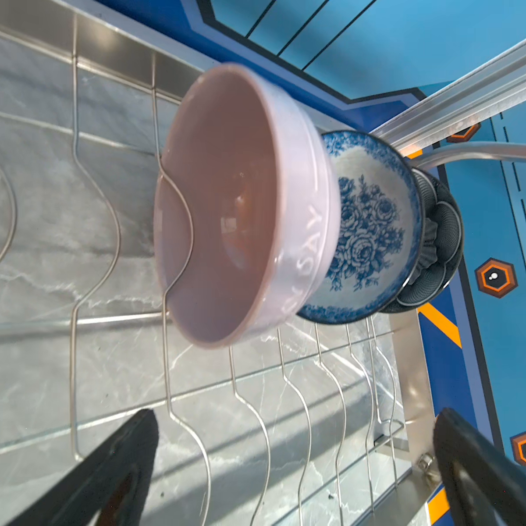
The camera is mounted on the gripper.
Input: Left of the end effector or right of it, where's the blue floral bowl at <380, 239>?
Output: To reach the blue floral bowl at <380, 239>, the hand has to go right.
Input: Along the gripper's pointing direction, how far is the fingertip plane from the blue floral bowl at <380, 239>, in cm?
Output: Along the tool axis, the blue floral bowl at <380, 239> sits beyond the tool tip by 13.6 cm.
